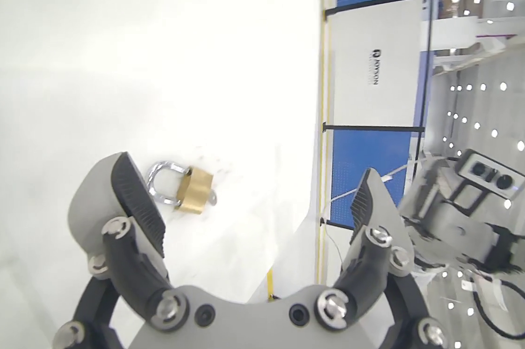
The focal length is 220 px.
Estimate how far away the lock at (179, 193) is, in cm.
22.0
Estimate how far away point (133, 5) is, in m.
0.162
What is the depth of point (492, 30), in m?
3.518
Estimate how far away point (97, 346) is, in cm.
6.2
